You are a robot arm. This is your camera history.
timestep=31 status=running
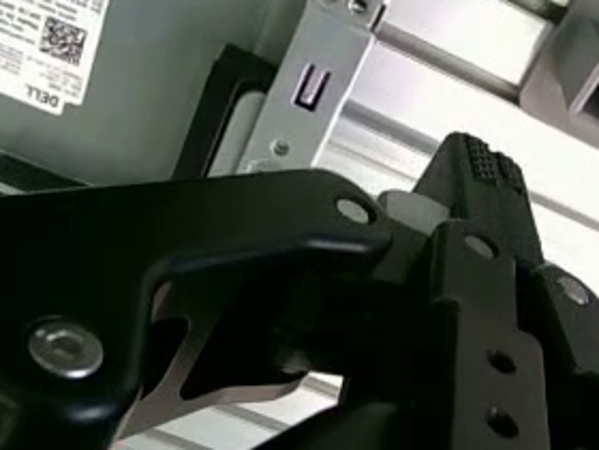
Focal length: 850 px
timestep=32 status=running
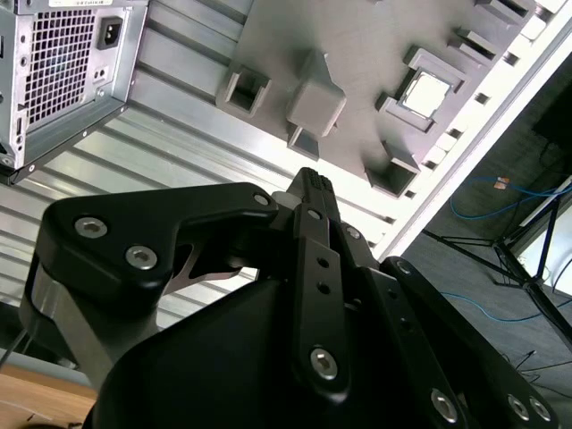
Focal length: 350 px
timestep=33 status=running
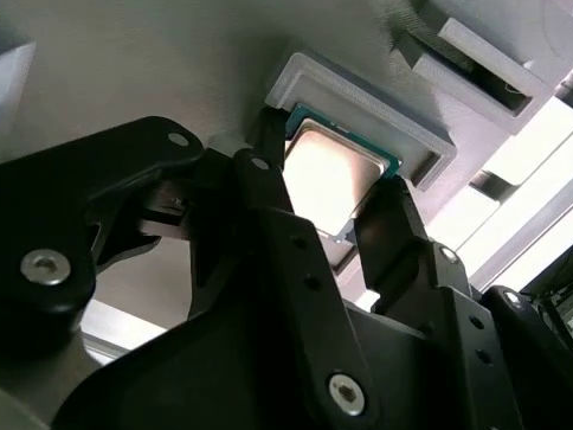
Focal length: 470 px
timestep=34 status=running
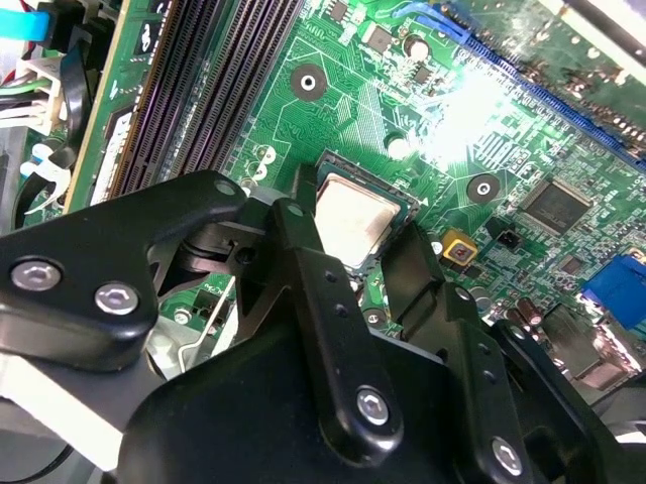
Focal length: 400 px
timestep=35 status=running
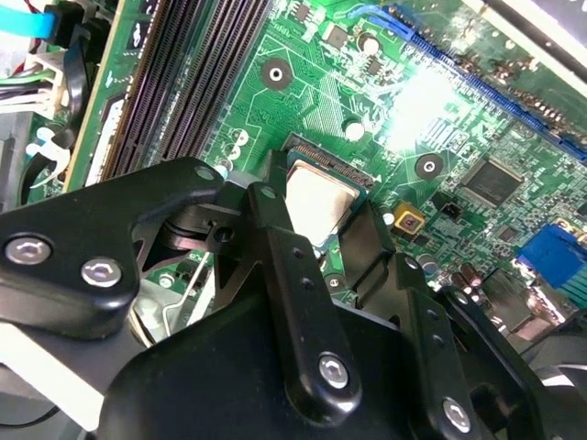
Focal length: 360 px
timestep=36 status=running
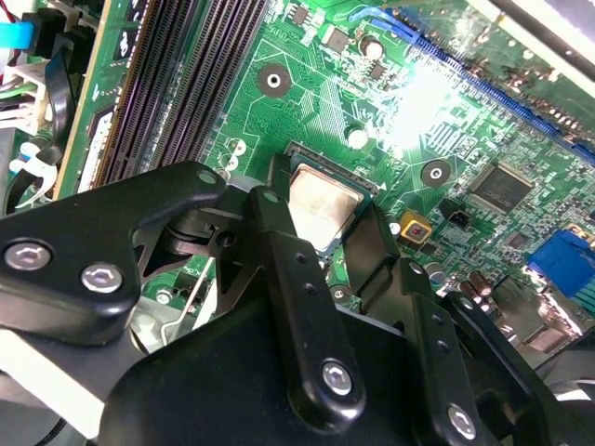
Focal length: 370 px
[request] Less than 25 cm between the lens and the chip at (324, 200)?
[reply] Yes.
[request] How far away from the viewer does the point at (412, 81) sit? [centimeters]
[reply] 13.3 cm.
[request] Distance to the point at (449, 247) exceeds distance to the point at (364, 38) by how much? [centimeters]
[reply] 4.5 cm.
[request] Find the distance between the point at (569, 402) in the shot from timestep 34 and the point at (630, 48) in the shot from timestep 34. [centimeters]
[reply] 8.1 cm.
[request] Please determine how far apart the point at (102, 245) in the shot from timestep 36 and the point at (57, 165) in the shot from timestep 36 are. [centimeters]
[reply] 8.5 cm.
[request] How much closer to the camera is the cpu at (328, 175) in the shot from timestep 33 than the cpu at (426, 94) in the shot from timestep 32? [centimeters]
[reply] 17.9 cm.
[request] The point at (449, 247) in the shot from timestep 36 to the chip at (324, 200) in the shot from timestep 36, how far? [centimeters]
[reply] 6.6 cm.
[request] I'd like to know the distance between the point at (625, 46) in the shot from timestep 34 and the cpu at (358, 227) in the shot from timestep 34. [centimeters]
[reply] 10.1 cm.
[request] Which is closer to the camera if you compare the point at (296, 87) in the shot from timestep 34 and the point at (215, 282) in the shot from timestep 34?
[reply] The point at (296, 87) in the shot from timestep 34.
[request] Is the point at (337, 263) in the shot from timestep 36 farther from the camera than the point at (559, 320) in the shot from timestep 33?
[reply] No.
